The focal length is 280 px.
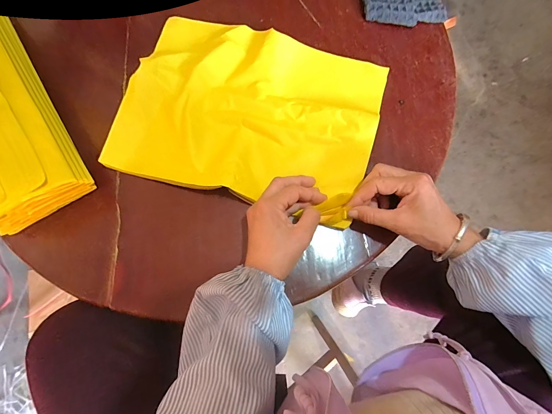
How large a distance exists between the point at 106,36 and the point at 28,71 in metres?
0.123

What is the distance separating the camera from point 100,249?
1.206ft

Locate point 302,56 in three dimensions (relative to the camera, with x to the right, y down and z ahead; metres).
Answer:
(0.038, -0.217, 0.404)

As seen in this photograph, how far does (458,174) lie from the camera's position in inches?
35.66

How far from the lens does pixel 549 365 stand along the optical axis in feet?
0.899

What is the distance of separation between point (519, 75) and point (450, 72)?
88.7 centimetres

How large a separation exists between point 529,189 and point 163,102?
1.108 metres

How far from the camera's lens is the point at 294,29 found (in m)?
0.446

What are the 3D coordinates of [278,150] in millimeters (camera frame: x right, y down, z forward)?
(3, -79, 387)

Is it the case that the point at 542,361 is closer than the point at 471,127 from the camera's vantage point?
Yes

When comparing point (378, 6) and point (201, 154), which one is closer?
point (201, 154)

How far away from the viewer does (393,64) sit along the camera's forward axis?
1.408 feet

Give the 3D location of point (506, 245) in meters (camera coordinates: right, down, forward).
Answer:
(0.235, 0.039, 0.285)

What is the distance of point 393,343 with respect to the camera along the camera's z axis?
819 mm

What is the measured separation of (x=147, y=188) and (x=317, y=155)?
0.237 m

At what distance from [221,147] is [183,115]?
0.070m

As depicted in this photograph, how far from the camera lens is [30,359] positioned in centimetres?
32.9

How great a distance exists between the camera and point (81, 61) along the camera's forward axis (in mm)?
426

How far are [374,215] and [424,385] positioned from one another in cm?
17.2

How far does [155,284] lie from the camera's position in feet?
1.175

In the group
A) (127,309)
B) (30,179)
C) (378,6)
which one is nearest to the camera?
(30,179)

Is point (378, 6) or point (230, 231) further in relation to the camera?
point (378, 6)

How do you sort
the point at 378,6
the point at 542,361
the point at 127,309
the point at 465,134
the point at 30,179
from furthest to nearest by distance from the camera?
the point at 465,134
the point at 378,6
the point at 127,309
the point at 30,179
the point at 542,361
